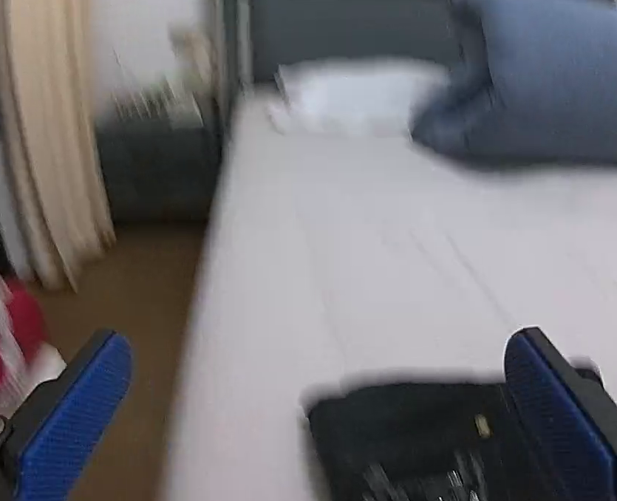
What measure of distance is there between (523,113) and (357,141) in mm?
480

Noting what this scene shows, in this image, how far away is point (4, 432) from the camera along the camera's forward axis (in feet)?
0.23

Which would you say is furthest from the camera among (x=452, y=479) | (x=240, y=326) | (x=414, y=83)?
(x=414, y=83)

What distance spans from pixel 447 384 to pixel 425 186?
0.59m

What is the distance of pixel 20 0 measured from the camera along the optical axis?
1.25m

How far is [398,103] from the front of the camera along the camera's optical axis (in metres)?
1.53

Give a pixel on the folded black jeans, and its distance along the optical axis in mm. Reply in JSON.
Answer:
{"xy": [434, 485], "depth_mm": 342}

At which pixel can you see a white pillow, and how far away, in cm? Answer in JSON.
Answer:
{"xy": [352, 93], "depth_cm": 158.9}

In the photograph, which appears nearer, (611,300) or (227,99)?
(611,300)

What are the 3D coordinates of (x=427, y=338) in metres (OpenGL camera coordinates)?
(0.140, -0.107, -0.524)

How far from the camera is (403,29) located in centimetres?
193.7

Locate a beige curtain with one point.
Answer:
(43, 41)

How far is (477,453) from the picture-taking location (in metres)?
0.37

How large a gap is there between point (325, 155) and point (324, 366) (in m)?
0.75

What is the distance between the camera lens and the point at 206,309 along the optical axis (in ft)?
1.90

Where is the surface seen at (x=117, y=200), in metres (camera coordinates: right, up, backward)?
(-0.974, 0.234, -2.163)

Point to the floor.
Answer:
(117, 351)

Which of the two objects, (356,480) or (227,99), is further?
(227,99)

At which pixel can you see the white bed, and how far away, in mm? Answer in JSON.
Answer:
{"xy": [389, 248], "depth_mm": 725}

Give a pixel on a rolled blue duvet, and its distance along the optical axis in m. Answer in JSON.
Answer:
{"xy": [552, 86], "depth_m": 0.931}

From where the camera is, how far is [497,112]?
0.99m

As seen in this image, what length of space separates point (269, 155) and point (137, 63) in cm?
140.3

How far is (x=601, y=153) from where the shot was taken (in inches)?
40.52
